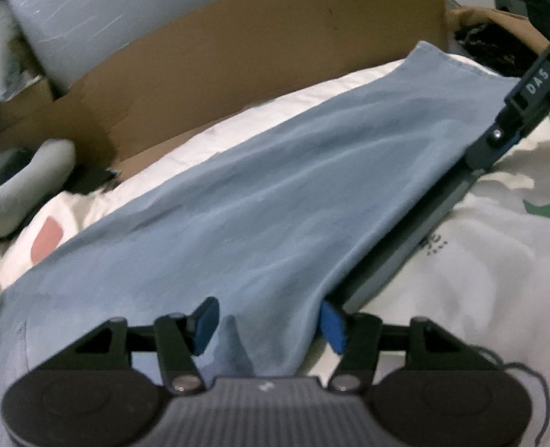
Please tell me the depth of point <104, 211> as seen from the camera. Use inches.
Looks like 13.5 inches.
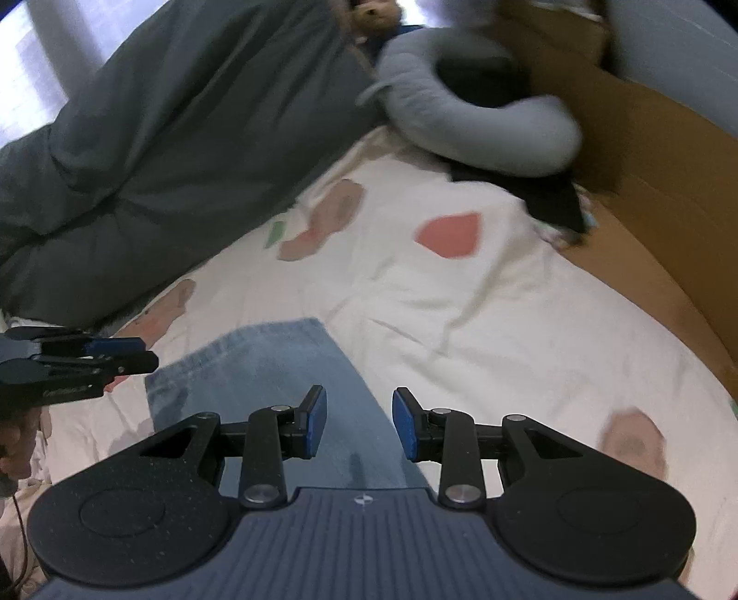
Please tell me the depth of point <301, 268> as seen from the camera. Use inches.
Looks like 17.4 inches.
